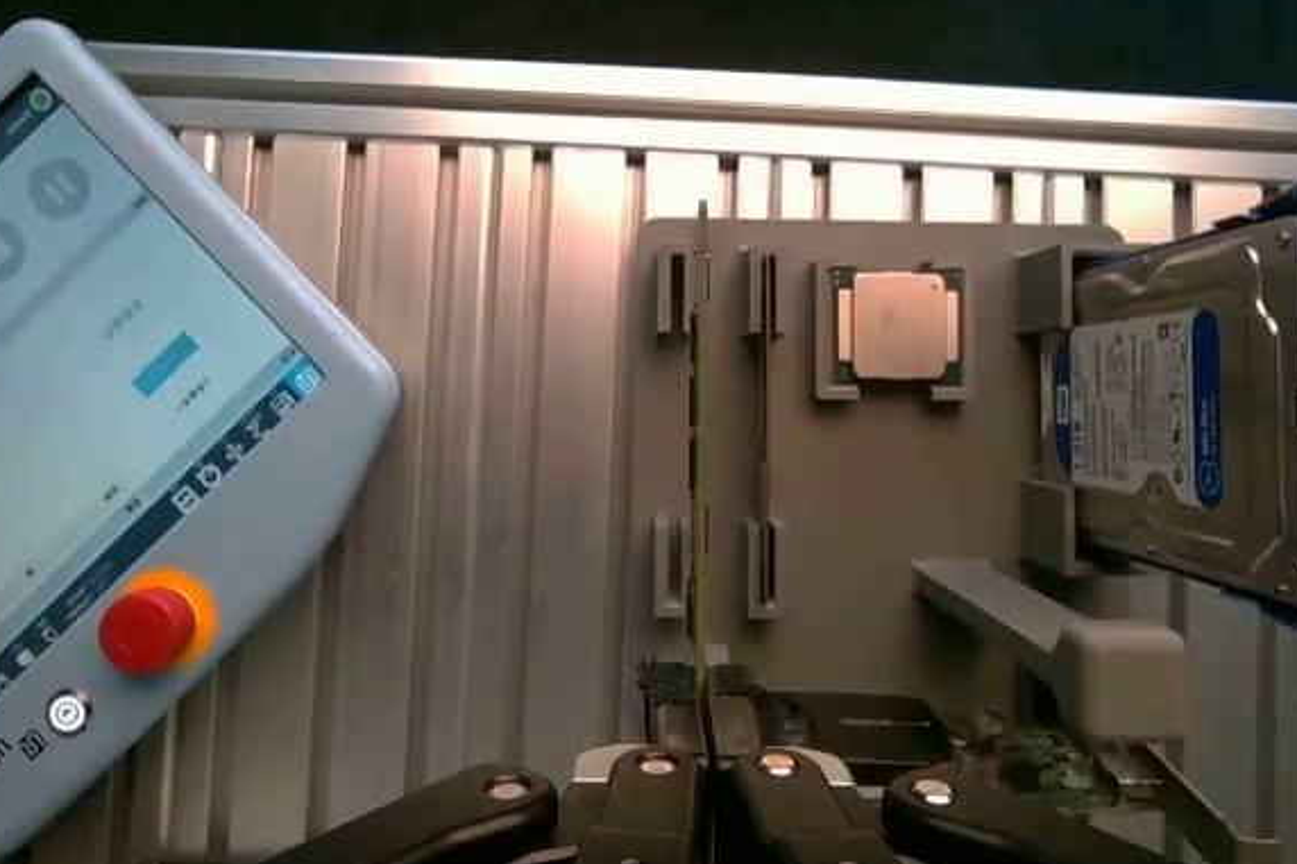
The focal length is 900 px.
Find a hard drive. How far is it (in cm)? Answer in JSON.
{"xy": [1209, 420], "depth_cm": 26.2}
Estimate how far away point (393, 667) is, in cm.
36.8
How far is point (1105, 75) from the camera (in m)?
1.294
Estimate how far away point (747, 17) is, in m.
1.284
